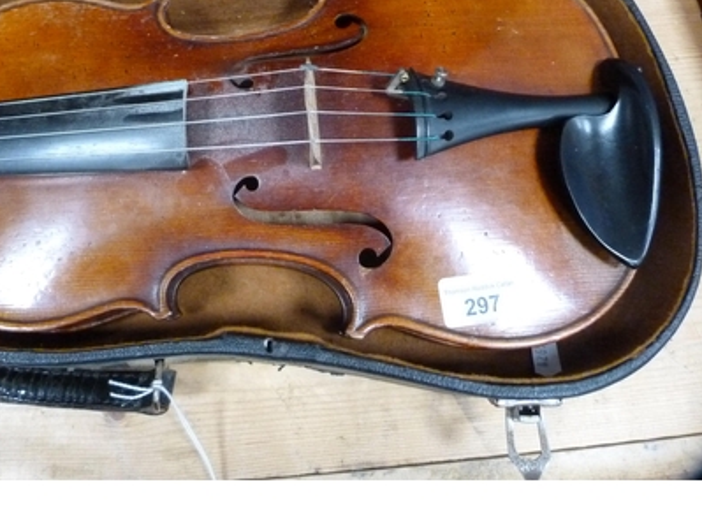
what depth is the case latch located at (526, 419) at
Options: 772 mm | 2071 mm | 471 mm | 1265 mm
471 mm
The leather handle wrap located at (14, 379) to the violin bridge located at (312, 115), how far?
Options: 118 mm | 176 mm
176 mm
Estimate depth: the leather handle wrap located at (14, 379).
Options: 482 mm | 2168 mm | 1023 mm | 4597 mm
482 mm
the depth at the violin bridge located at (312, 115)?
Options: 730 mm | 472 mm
472 mm
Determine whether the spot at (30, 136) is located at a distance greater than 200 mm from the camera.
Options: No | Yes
Yes
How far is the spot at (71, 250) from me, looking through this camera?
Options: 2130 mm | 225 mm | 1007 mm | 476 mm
476 mm
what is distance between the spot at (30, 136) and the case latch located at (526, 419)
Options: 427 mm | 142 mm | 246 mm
246 mm
